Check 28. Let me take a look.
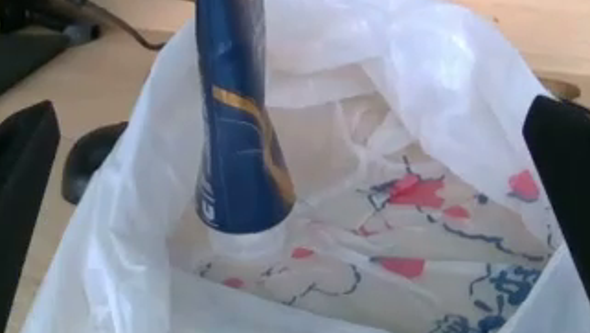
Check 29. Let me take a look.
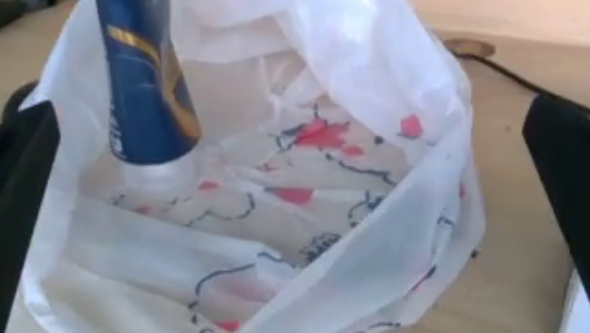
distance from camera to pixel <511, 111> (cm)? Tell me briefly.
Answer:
Pixel <511, 111> appears at a camera distance of 45.3 centimetres.
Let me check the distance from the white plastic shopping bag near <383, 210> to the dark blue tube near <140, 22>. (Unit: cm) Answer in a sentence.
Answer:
Measured point to point, the white plastic shopping bag near <383, 210> and the dark blue tube near <140, 22> are 15.8 centimetres apart.
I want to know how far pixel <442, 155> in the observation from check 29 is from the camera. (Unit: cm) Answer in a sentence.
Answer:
From the lens, pixel <442, 155> in the observation from check 29 is about 34.2 centimetres away.
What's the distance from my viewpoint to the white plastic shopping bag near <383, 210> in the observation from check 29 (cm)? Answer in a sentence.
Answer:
The distance from the camera to the white plastic shopping bag near <383, 210> in the observation from check 29 is 30.5 centimetres.
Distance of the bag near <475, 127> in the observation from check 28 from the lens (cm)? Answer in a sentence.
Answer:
Looking through the camera, the bag near <475, 127> in the observation from check 28 is about 39.4 centimetres away.
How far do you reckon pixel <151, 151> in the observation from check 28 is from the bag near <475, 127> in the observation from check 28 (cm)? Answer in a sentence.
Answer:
The segment joining pixel <151, 151> in the observation from check 28 and the bag near <475, 127> in the observation from check 28 has a length of 20.4 centimetres.
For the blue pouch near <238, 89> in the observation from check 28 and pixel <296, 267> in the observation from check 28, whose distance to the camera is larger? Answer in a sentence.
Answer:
Of the blue pouch near <238, 89> in the observation from check 28 and pixel <296, 267> in the observation from check 28, the more remote from the camera is pixel <296, 267> in the observation from check 28.
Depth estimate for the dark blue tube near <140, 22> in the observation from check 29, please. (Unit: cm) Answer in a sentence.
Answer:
The dark blue tube near <140, 22> in the observation from check 29 appears at a camera distance of 31.3 centimetres.
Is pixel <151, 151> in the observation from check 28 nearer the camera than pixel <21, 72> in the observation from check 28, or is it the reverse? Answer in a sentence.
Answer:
In the depth comparison of pixel <151, 151> in the observation from check 28 and pixel <21, 72> in the observation from check 28, the closer one is pixel <151, 151> in the observation from check 28.
